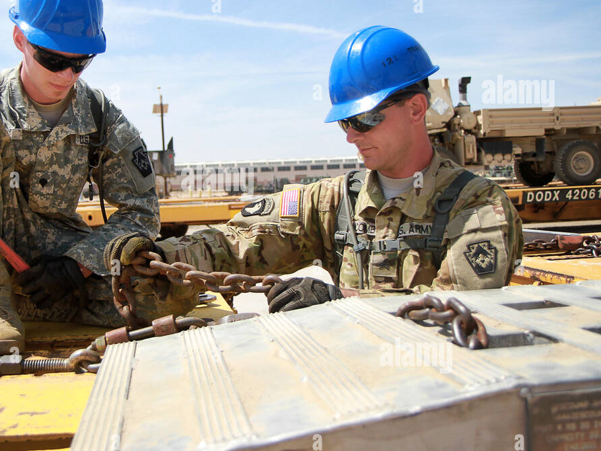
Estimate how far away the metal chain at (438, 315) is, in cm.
108.3
